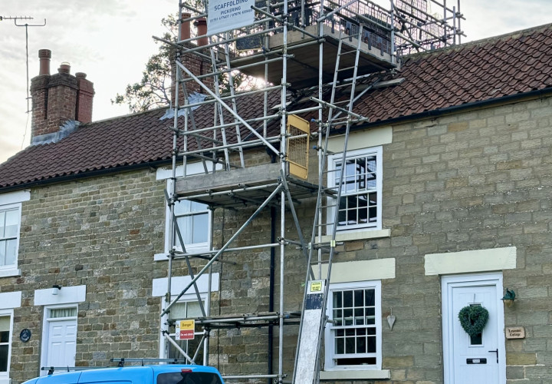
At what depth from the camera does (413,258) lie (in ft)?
53.8

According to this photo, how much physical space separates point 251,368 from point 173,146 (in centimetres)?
458

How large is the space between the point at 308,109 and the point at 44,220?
8058 mm

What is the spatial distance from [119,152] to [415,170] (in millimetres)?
7790

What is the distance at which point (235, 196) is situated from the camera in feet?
58.2

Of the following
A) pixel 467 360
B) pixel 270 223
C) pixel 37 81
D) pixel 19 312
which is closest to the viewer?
pixel 467 360

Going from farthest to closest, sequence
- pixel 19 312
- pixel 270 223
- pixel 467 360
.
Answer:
pixel 19 312, pixel 270 223, pixel 467 360

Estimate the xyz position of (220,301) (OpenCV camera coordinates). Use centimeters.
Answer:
(-108, 212, 1870)

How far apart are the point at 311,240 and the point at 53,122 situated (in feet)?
35.2

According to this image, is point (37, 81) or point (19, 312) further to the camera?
point (37, 81)

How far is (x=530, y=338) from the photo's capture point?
14844 mm

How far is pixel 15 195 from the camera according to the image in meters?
22.8

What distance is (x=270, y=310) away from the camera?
706 inches

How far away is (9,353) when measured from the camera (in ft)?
71.5

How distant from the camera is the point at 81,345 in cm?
2059

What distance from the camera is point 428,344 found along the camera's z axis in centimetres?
1586

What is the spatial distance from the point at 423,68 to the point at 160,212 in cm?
614

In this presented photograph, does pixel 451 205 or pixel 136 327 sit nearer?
pixel 451 205

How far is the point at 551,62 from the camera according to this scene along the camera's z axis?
53.8 feet

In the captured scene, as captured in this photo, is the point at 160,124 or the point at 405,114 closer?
the point at 405,114

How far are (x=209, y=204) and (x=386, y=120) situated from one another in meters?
3.85

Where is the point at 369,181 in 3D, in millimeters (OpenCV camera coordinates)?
(1697, -187, 17438)

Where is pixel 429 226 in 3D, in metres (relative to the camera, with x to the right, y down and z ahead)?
(2.61, 0.59, 16.36)
